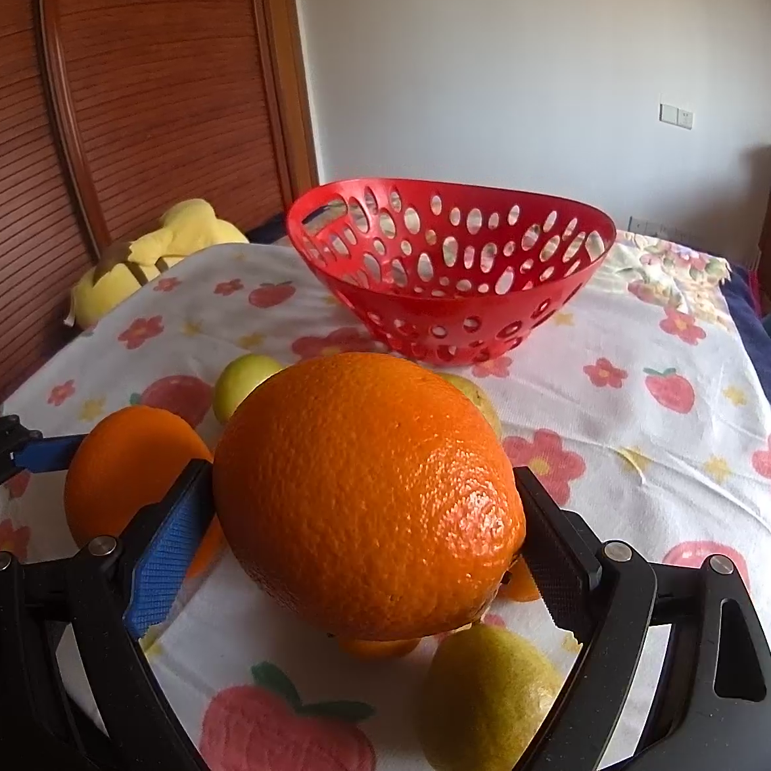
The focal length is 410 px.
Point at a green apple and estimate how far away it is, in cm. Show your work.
Position in the image: (251, 369)
Endpoints: (213, 406), (266, 356)
Span in the image = sqrt((266 - 213)**2 + (406 - 356)**2) = 73 px
Physical span ~ 4.6 cm
Depth = focal length * physical span / span in the image = 410 * 4.6 / 73 = 25.8 cm
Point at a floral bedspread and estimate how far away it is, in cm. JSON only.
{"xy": [634, 404], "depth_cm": 24.1}
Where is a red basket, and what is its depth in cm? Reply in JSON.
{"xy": [452, 273], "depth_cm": 38.7}
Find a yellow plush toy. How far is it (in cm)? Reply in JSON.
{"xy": [192, 226], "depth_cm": 70.5}
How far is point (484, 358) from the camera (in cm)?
27.8
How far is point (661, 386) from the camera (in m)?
0.250
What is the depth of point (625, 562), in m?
0.063
